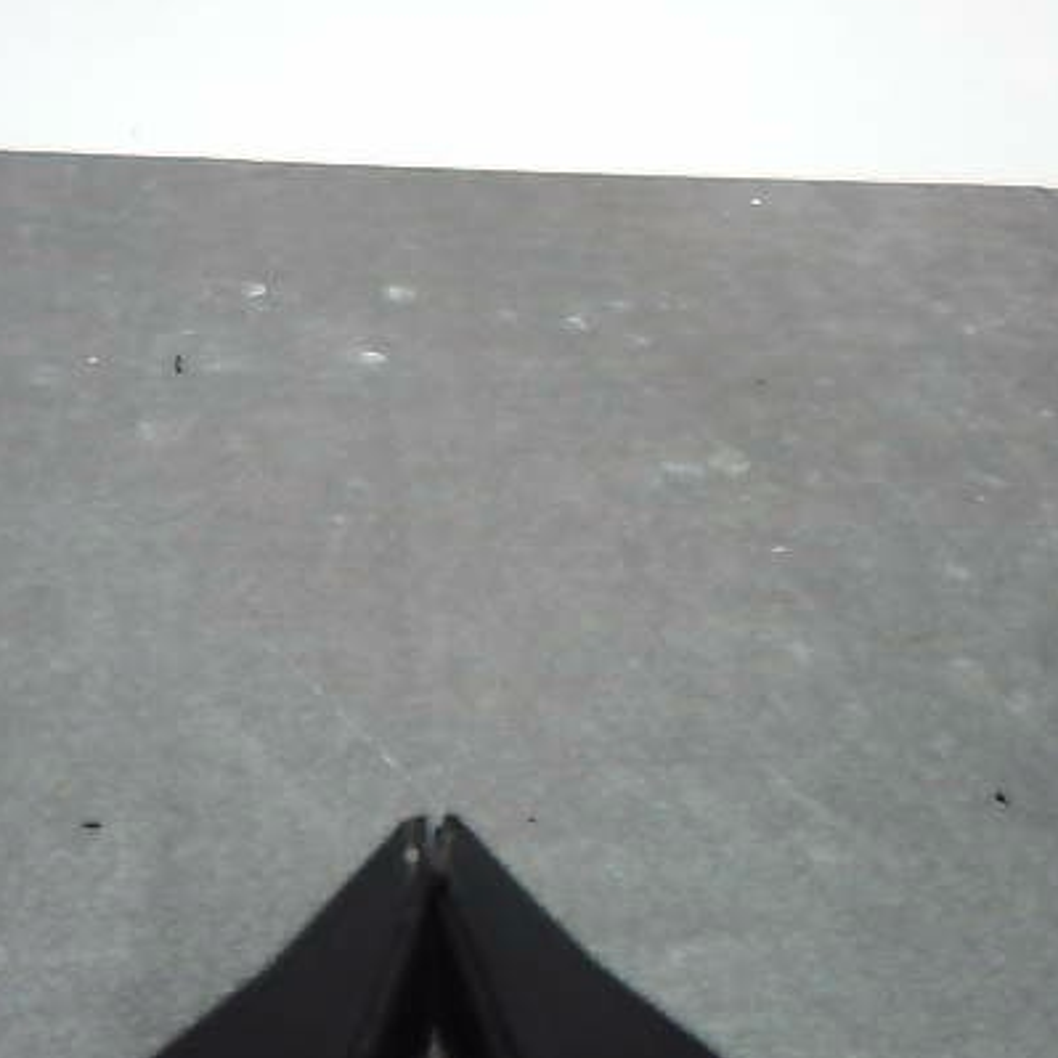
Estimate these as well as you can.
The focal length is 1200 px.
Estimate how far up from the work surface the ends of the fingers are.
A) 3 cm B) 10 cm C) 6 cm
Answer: B)
